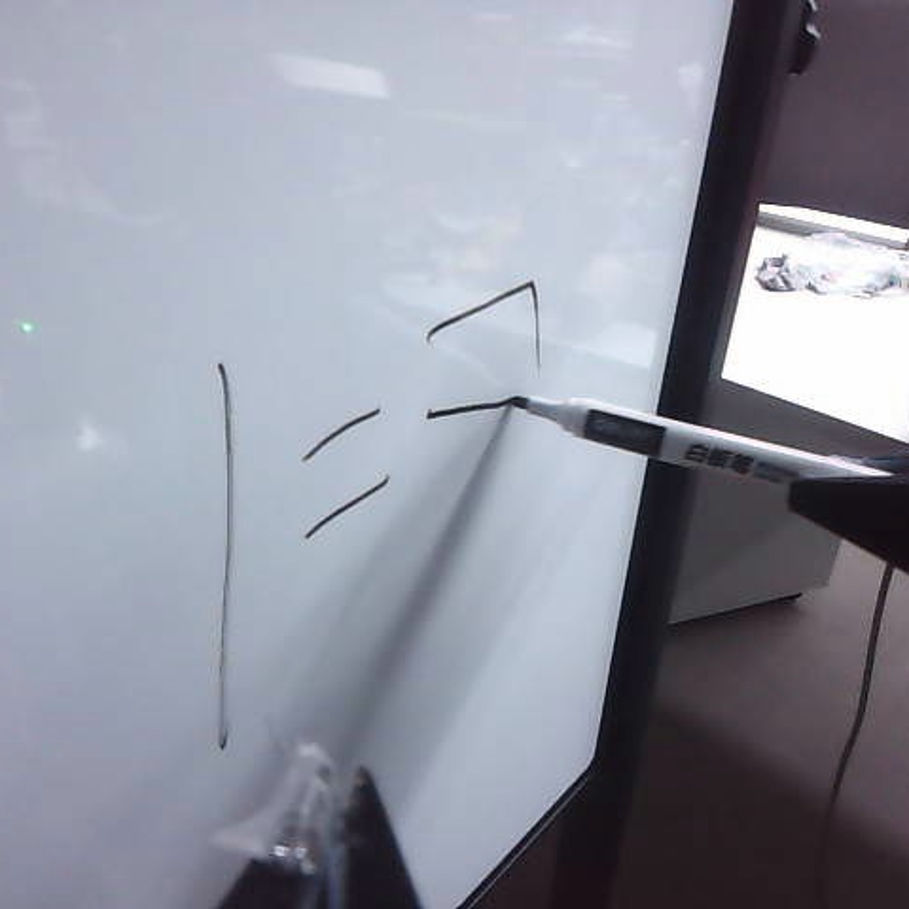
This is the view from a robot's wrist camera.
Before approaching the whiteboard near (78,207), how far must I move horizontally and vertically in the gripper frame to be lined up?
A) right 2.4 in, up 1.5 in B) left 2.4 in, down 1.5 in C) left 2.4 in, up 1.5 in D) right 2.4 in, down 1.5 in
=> C
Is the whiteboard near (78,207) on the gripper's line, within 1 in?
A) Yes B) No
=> B
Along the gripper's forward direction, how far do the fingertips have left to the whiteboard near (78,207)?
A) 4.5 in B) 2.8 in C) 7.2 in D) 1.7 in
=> A
